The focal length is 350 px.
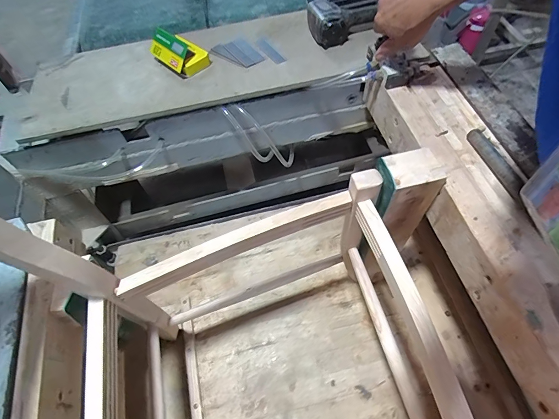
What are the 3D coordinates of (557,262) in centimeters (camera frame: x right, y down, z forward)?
(35.7, 6.8, 44.5)

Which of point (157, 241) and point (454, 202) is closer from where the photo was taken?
point (454, 202)

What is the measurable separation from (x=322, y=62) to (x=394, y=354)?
584 mm

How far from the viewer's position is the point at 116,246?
0.986 metres

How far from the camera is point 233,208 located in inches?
40.65

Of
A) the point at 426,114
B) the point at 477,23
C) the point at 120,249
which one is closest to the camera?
the point at 426,114

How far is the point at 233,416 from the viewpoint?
76.4 cm

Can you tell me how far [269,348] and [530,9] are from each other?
2.367m

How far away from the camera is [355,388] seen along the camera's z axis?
0.782 metres

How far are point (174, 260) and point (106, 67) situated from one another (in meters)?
0.539

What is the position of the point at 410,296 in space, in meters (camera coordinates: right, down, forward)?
(0.176, 0.116, 0.465)

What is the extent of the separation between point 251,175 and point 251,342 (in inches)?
19.69

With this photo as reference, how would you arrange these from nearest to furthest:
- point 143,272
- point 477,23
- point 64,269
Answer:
point 64,269
point 143,272
point 477,23

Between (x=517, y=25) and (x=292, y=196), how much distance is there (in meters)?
1.941

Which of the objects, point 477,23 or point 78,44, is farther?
point 477,23

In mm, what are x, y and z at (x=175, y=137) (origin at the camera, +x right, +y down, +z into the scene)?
(-223, -153, 739)

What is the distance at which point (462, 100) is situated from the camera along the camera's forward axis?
0.618m

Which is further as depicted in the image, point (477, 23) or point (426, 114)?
point (477, 23)

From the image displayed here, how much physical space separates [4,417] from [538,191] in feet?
1.924

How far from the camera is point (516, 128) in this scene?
0.572 meters

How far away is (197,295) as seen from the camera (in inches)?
35.71

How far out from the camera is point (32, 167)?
27.44 inches

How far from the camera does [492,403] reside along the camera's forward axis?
70.2cm
